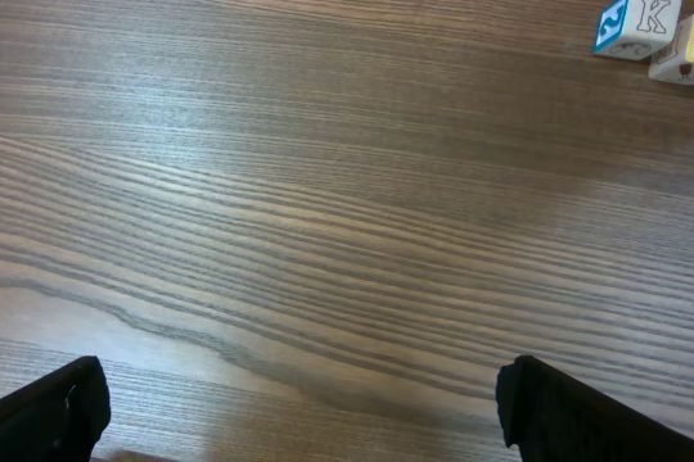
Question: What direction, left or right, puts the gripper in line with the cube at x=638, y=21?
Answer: right

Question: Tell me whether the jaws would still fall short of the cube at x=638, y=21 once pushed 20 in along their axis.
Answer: no

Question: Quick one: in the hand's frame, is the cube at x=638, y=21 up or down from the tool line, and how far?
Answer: 3.0 in up

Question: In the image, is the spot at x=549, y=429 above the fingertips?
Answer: no

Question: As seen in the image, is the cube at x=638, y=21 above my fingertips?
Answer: yes

